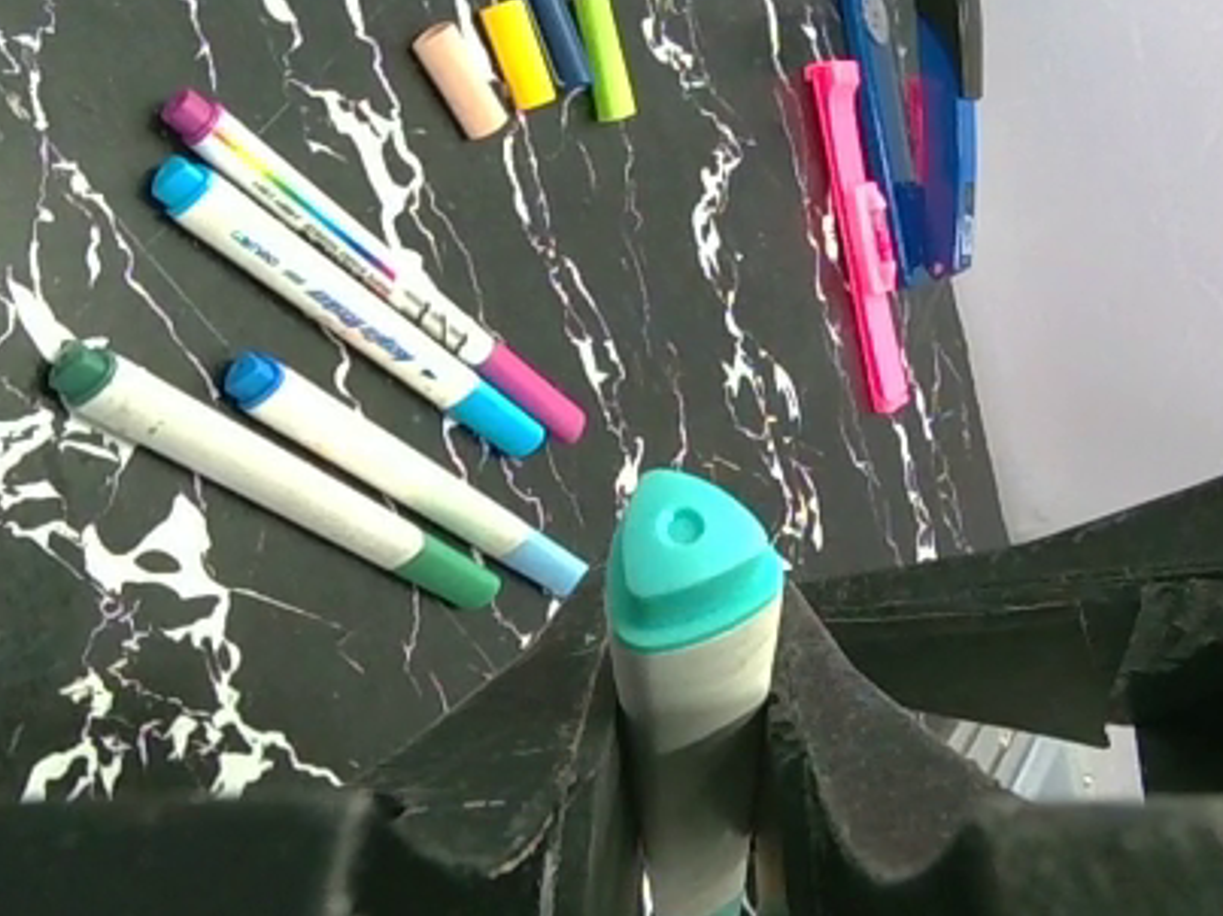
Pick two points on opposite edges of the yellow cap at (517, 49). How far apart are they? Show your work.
Physical size ≈ 3.0 cm
Edge pixels: (501, 5), (539, 107)
Size in pixels = √((539 − 501)² + (107 − 5)²) = 109 px
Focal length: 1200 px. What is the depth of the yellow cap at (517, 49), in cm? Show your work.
Depth = focal length × physical size ÷ size in pixels = 1200 × 3.0 ÷ 109 = 33.0 cm
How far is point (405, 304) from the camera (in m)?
0.297
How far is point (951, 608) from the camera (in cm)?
15.7
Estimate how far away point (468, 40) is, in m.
0.335
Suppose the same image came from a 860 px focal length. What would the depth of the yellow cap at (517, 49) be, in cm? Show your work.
Depth = focal length × physical size ÷ size in pixels = 860 × 3.0 ÷ 109 = 23.7 cm
